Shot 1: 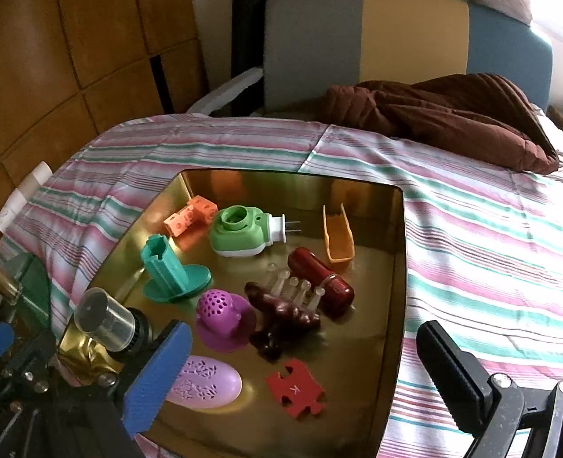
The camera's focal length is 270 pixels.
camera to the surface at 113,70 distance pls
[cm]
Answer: 76.5
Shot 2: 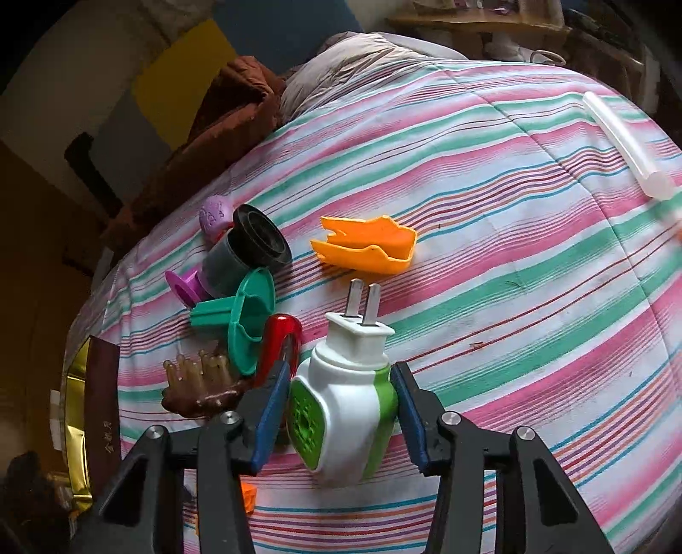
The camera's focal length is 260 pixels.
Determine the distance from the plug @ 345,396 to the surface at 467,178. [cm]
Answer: 18.0
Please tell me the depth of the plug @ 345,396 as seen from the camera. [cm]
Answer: 9.2
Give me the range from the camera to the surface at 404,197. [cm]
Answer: 18.8
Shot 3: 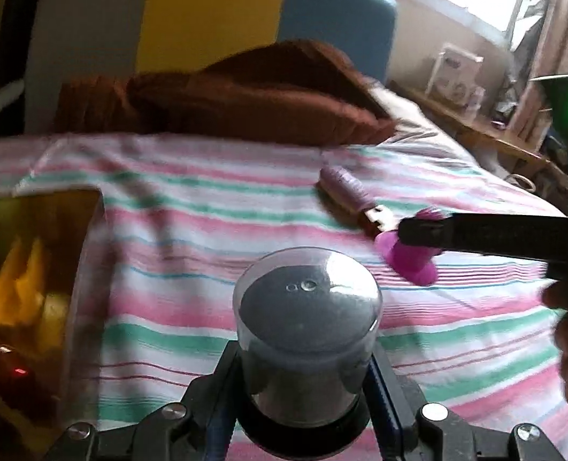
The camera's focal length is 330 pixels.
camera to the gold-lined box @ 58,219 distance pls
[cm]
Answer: 18.8
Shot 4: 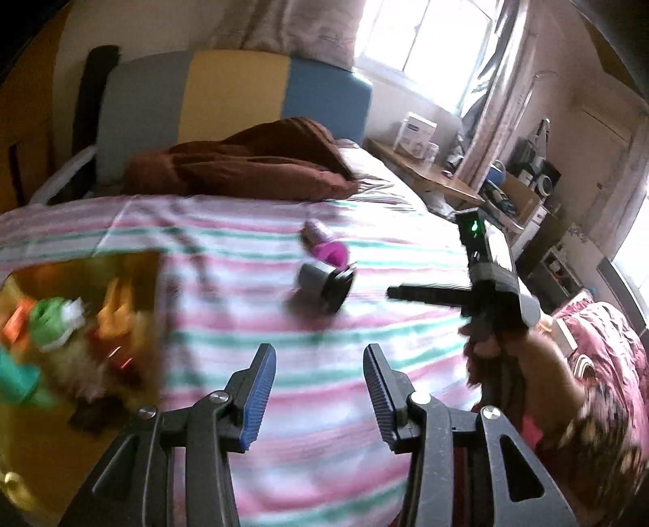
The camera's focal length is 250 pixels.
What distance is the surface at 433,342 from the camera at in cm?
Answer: 32.0
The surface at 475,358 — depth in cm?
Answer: 20.3
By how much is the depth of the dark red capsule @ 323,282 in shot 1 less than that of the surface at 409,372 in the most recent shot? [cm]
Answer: 5.5
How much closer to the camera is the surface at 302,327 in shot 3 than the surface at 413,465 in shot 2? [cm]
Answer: 3.7
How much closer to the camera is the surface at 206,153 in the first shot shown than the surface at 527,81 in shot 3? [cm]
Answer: 69.5
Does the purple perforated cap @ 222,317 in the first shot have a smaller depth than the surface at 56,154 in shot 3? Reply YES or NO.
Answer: YES.
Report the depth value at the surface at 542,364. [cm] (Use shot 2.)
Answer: 10.6
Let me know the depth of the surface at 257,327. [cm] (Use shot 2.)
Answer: 17.6
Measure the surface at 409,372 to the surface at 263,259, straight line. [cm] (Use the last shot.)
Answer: 24.2
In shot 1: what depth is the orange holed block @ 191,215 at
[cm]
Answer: 31.5
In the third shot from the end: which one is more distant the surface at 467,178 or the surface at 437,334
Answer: surface at 467,178
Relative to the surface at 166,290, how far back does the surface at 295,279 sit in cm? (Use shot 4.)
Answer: 8.2
